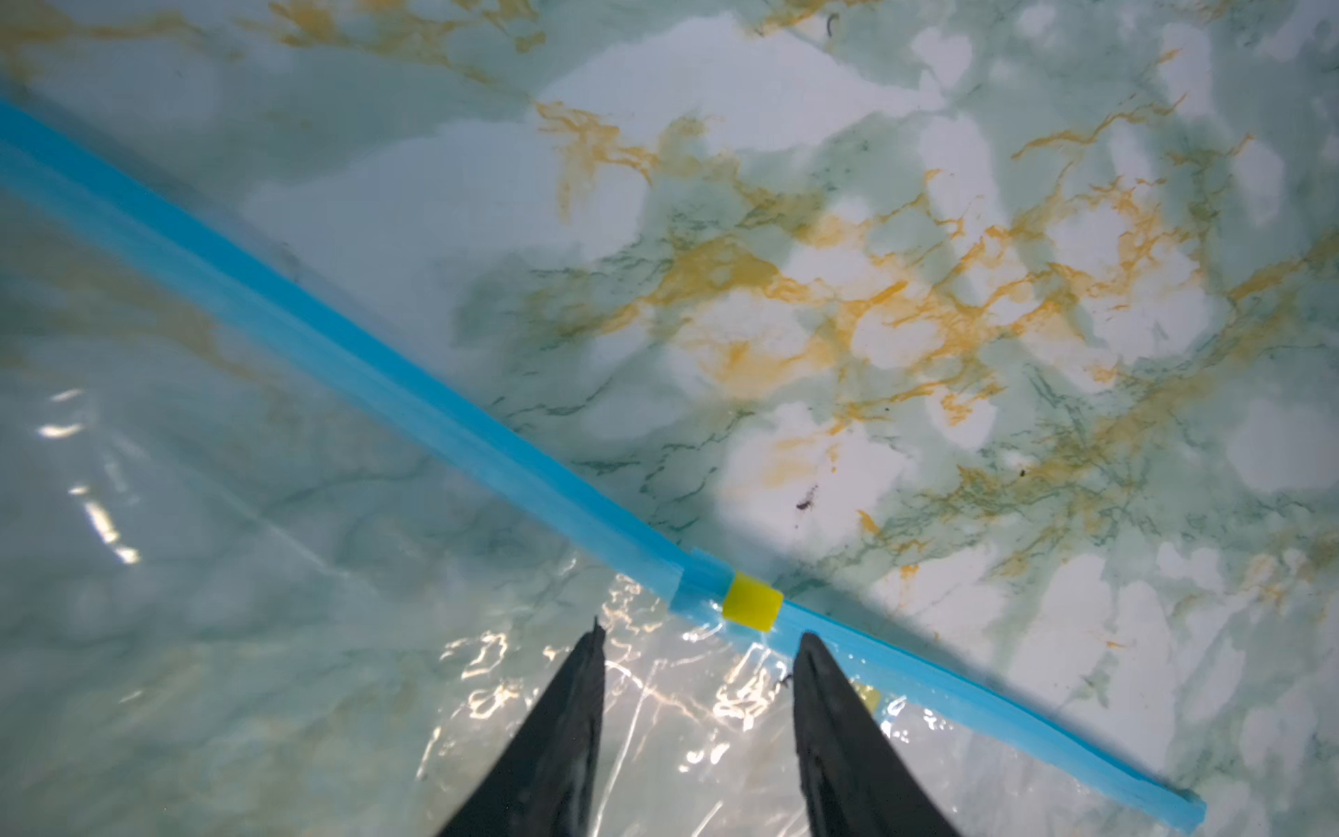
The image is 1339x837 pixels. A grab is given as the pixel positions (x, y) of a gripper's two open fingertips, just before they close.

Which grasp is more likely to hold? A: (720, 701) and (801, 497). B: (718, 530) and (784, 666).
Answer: A

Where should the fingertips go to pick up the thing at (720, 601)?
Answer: [[708, 647], [766, 551]]

